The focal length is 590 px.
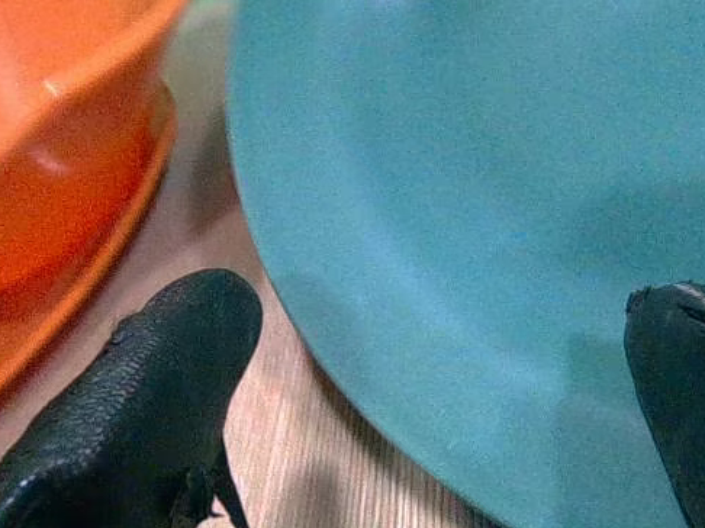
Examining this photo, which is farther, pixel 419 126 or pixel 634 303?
pixel 419 126

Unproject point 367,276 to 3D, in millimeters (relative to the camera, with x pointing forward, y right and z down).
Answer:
(123, 3, 3)

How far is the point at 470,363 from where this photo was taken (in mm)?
110

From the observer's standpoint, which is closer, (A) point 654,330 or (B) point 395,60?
(A) point 654,330

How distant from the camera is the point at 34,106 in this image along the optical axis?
11.0 centimetres

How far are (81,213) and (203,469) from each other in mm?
101

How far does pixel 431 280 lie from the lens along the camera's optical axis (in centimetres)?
12.1

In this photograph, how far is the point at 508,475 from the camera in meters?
0.094

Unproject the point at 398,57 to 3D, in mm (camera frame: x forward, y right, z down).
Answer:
(154, 12, -54)

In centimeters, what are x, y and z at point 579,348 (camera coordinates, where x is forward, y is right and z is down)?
(10.7, 4.2, 1.6)

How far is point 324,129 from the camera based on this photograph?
0.472 feet

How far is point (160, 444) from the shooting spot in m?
0.070

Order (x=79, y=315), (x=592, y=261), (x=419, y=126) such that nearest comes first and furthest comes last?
(x=592, y=261), (x=419, y=126), (x=79, y=315)

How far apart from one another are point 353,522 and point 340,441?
0.016m

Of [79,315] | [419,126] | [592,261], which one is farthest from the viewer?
[79,315]

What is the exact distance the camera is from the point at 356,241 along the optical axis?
127 millimetres

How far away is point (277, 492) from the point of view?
12.0cm

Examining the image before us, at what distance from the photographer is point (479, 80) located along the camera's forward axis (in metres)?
0.146

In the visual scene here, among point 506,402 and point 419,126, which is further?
point 419,126

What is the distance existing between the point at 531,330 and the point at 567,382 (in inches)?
0.49

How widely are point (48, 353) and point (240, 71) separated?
0.314 feet

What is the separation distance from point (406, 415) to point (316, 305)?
0.093 ft

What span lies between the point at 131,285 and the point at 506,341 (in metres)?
0.115
